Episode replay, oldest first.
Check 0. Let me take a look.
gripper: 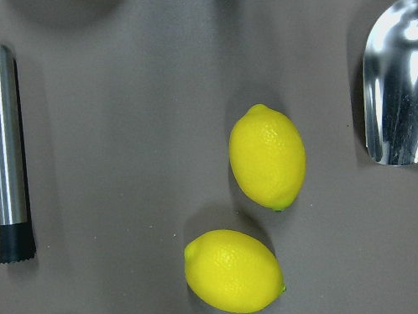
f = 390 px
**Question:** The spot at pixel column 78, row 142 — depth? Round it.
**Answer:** About 38 centimetres.

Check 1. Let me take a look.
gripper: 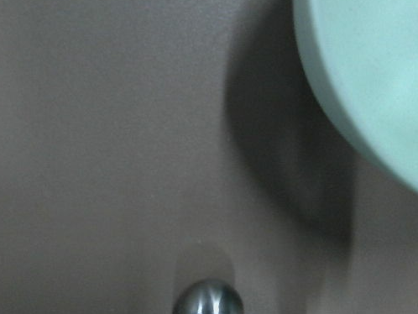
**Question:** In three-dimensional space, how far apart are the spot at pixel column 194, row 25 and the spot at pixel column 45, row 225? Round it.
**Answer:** About 10 centimetres.

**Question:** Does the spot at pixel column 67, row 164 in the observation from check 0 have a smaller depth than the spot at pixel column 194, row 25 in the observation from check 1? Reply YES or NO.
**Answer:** NO.

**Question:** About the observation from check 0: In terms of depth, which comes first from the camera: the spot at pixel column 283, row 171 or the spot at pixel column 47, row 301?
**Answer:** The spot at pixel column 283, row 171.

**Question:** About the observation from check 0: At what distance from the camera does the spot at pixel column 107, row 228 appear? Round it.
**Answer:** About 37 centimetres.

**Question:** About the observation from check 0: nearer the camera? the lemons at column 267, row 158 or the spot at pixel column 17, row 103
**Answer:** The lemons at column 267, row 158.

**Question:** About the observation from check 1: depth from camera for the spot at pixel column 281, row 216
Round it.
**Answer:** About 16 centimetres.

